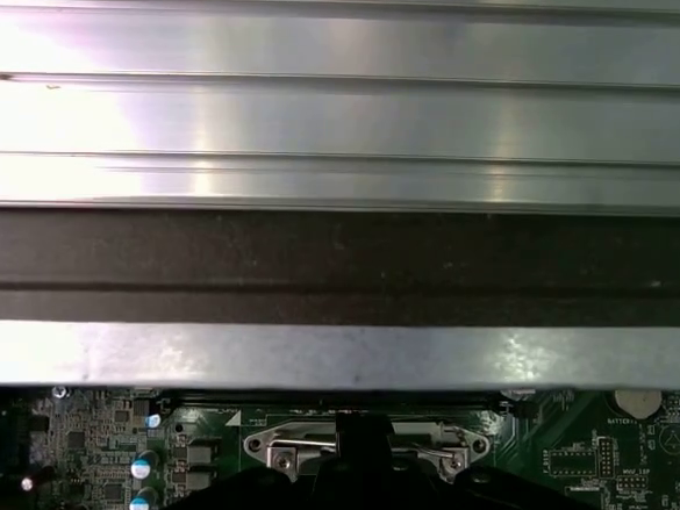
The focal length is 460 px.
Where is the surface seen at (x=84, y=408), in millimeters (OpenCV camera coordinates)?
(-107, 64, 190)

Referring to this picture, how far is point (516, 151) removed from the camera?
23.4 centimetres

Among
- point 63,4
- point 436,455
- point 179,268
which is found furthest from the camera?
point 63,4

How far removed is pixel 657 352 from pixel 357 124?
7.83 inches

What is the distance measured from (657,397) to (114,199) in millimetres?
264

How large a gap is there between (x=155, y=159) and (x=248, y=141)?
4.8 centimetres

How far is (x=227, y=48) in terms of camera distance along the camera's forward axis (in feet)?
0.746

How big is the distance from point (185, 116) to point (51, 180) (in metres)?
0.075

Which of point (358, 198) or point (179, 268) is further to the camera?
point (358, 198)

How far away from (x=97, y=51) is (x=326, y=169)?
12.8 cm

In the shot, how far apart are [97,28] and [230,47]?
6.8cm

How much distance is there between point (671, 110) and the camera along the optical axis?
9.17 inches

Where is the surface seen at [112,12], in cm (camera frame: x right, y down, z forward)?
(-11.4, -12.1, 22.6)

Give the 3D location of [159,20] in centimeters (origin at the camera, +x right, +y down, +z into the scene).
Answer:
(-9.0, -11.7, 22.6)

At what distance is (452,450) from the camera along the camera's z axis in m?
0.189

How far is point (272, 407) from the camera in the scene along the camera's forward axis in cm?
19.2

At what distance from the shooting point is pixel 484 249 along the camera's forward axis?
48mm

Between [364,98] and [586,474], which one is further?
[364,98]

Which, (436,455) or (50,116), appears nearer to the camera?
(436,455)

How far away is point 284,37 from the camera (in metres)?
0.228

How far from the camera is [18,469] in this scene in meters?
0.187

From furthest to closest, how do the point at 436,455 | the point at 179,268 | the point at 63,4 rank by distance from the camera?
the point at 63,4 → the point at 436,455 → the point at 179,268

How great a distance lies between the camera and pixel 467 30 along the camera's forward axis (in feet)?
0.756
